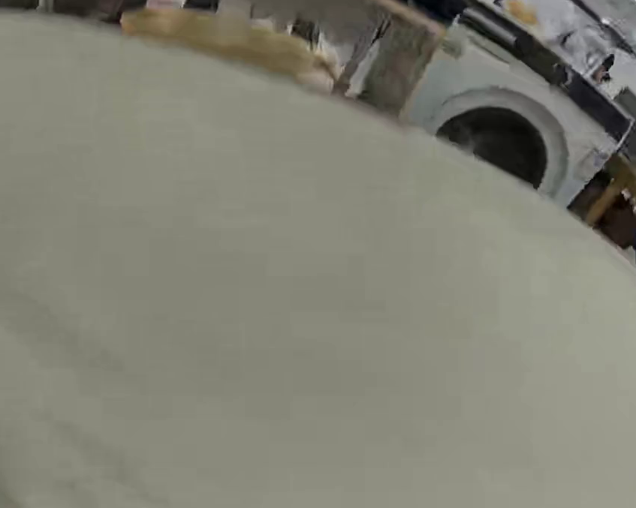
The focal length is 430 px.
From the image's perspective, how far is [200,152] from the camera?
25.0 cm

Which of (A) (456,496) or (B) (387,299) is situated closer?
(A) (456,496)

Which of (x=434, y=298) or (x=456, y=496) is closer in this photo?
(x=456, y=496)

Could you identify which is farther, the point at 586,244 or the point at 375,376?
the point at 586,244

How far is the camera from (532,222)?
0.416m

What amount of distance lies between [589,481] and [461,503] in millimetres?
119

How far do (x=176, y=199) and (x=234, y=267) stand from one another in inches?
2.03

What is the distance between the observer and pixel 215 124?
281 millimetres

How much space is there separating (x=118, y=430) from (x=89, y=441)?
0.41 inches

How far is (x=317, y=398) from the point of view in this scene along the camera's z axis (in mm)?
163

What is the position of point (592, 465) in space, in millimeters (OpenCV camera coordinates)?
(180, 116, 214)

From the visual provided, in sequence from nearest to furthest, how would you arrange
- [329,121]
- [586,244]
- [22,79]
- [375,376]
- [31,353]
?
1. [31,353]
2. [375,376]
3. [22,79]
4. [329,121]
5. [586,244]

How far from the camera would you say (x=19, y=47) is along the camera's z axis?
0.934ft

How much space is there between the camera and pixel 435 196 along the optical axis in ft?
1.115

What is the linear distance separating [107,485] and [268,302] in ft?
0.341

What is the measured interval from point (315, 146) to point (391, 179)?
0.200 ft

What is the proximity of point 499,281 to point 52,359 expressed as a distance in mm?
280

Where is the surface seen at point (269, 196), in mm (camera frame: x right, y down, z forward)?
(-27, -33, 244)

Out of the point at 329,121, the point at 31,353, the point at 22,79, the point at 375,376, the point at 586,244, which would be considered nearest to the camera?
the point at 31,353

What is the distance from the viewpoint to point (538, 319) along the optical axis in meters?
0.288

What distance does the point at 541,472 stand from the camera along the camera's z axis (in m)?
0.190

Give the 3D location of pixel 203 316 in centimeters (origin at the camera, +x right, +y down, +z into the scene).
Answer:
(-4.6, 2.4, 16.8)

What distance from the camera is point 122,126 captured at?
0.795 ft
